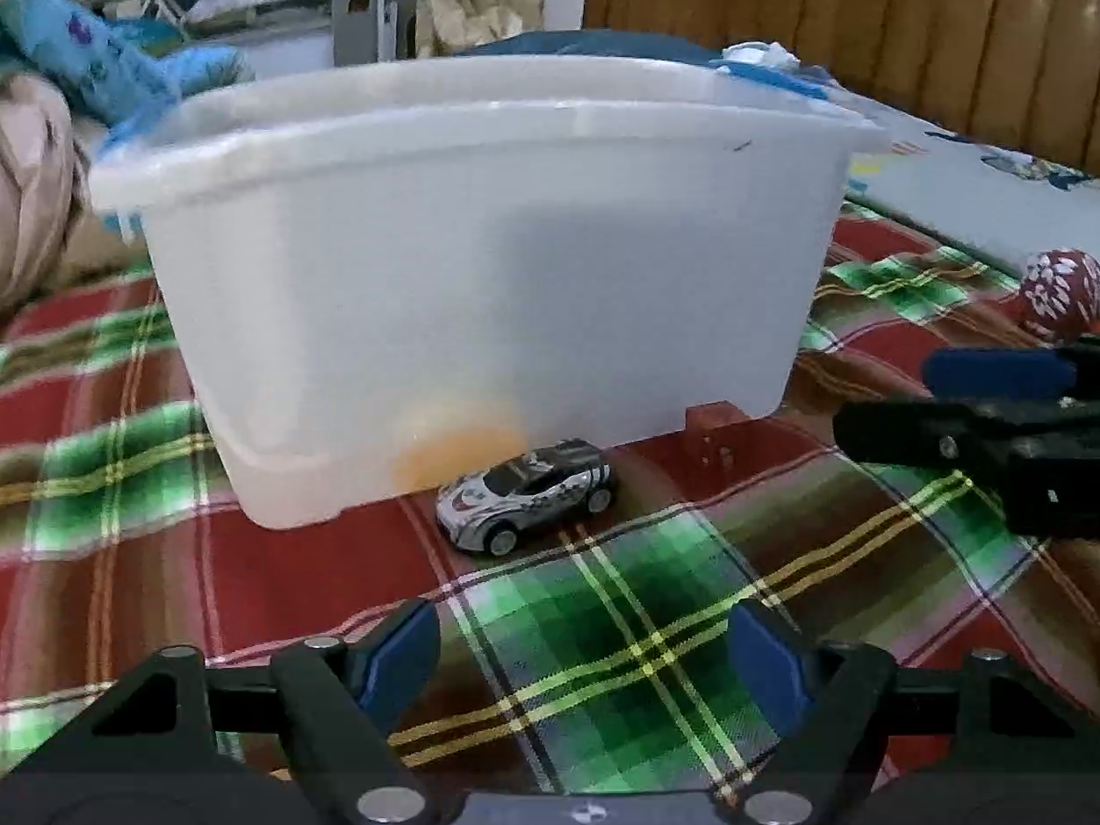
- If things can only be pushed leftward in the camera's view, which of the red floral ball at pixel <1066, 288> or the silver toy car at pixel <526, 494> should be pushed to widen the gap between them?
a. the red floral ball
b. the silver toy car
- b
- Sweeping sideways from the photo's centre, which direction gets you to the wooden headboard at pixel <978, 14> before you hit the edge, left or right?
a. right
b. left
- a
- If this photo were mirrored by mistake, on which side of the red floral ball at pixel <1066, 288> would the silver toy car at pixel <526, 494> appear, left or right?
a. left
b. right
- b
